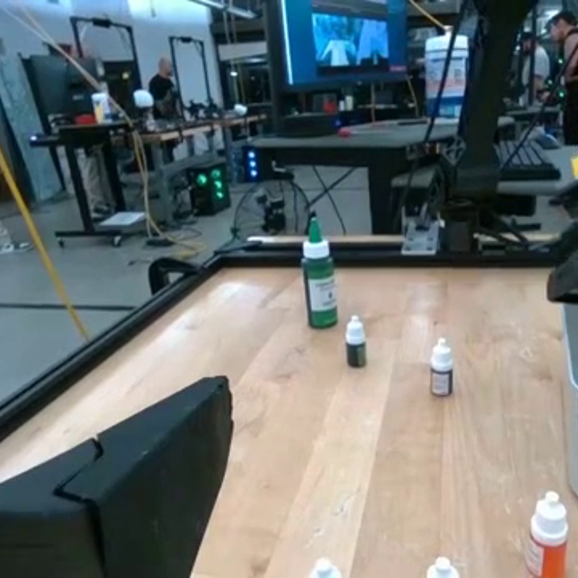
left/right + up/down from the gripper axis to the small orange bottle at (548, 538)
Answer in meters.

Right by 0.087 m, down by 0.149 m.

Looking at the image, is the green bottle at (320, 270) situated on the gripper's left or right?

Left.

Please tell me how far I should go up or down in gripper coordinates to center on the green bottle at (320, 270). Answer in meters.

Down by 0.110 m.

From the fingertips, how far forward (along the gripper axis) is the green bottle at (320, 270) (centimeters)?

43.1 cm.

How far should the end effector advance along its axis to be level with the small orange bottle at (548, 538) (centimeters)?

10.6 cm.

